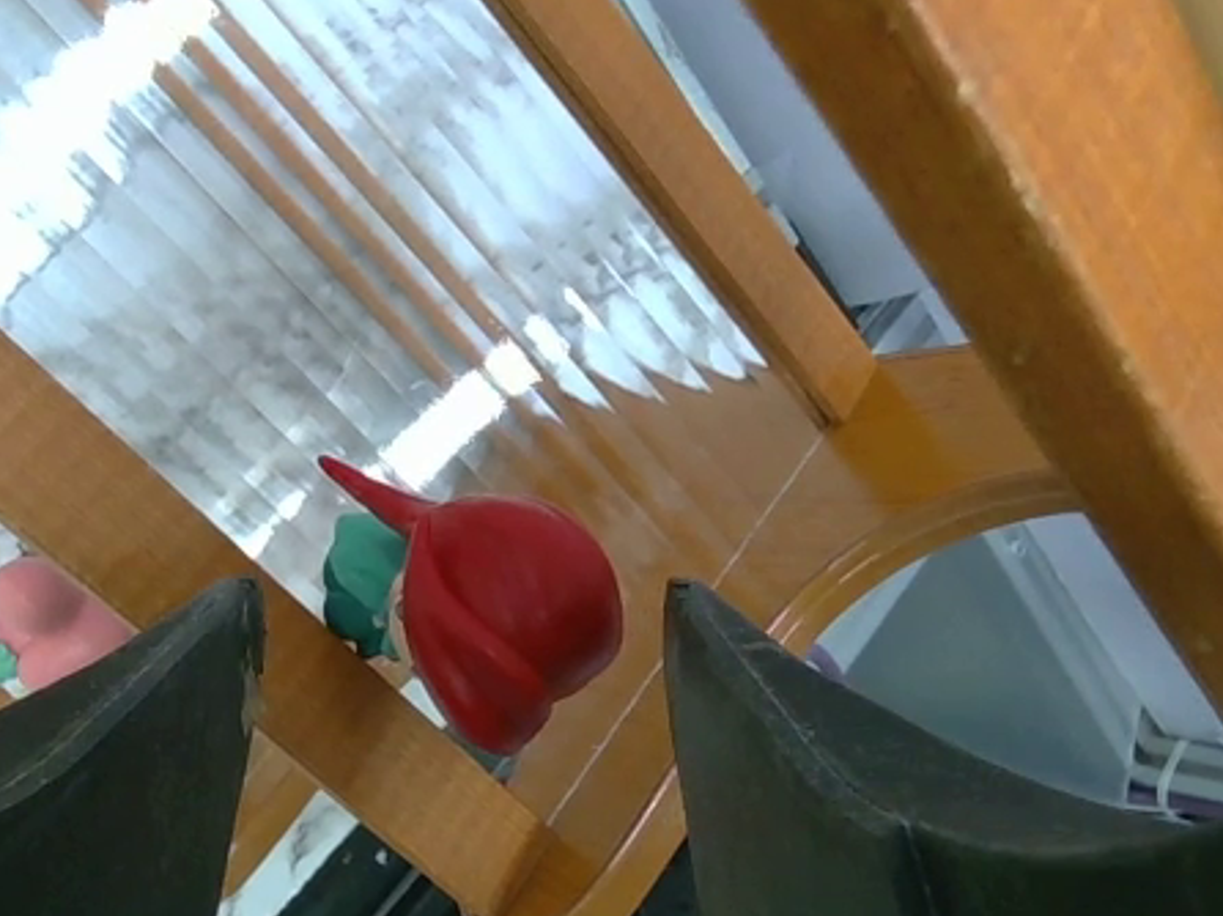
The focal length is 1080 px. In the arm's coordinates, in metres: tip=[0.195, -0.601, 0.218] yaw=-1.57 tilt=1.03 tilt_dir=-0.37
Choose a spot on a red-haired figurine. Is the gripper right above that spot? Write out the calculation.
Red-haired figurine: pixel (489, 593)
Where the gripper would land: (460, 606)
Gap right in the image ≈ 0.000 m
Gap up in the image ≈ 0.002 m
Image right, in the arm's axes = (cos(yaw), sin(yaw)) = (cos(-1.57), sin(-1.57)) = (0.001, -1.000)
Image up, in the arm's axes = (-sin(yaw), cos(yaw)) = (1.000, 0.001)
Move = gap right × image right + gap up × image up = 0.000 × (0.001, -1.000) + 0.002 × (1.000, 0.001) = (0.002, 0.000) m
Goal = tip + move = (0.195, -0.601) + (0.002, 0.000) = (0.197, -0.601) m
Distance to move = √(0.002² + 0.000²) = 0.002 m
Lined up (within 0.02 m)? 0.002 < 0.02, so yes
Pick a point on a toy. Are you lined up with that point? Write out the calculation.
Toy: pixel (26, 623)
Where the gripper would land: (460, 606)
Gap right in the image ≈ -0.043 m
Gap up in the image ≈ -0.009 m
Image right, in the arm's axes = (cos(yaw), sin(yaw)) = (cos(-1.57), sin(-1.57)) = (0.001, -1.000)
Image up, in the arm's axes = (-sin(yaw), cos(yaw)) = (1.000, 0.001)
Move = gap right × image right + gap up × image up = -0.043 × (0.001, -1.000) + (-0.009) × (1.000, 0.001) = (-0.009, 0.043) m
Goal = tip + move = (0.195, -0.601) + (-0.009, 0.043) = (0.186, -0.558) m
Distance to move = √((-0.009)² + 0.043²) = 0.044 m
Lined up (within 0.02 m)? 0.044 ≥ 0.02, so no
